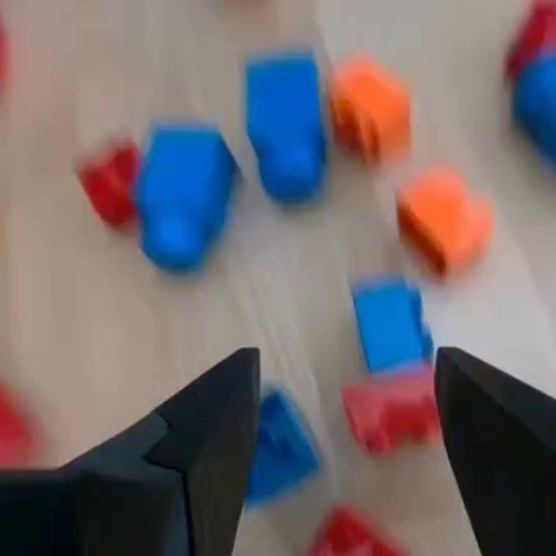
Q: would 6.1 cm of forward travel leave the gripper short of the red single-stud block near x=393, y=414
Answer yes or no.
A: No
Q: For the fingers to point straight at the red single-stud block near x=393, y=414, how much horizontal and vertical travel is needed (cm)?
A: right: 2.0; down: 4.3
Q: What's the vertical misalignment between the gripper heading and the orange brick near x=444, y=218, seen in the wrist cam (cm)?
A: up: 1.3
